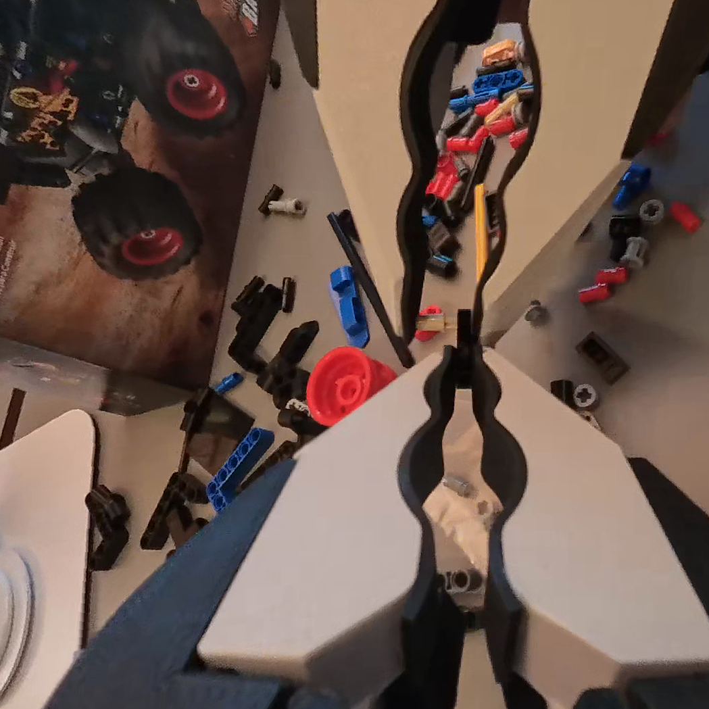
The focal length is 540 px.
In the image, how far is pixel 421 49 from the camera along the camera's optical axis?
0.113 metres

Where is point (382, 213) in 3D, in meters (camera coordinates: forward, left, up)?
(0.131, -0.008, 0.032)

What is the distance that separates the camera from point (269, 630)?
2.64 inches

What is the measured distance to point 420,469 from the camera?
99 millimetres

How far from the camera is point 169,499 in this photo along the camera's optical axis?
0.886 ft

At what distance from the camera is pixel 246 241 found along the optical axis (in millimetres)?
310

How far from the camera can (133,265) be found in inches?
10.69

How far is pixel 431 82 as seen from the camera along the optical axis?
13.9cm

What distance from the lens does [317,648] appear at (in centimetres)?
6.3

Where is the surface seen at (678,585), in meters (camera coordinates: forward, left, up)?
(0.062, -0.043, -0.031)

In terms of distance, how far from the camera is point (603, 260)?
174mm

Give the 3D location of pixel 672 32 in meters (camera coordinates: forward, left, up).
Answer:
(0.092, -0.056, 0.056)
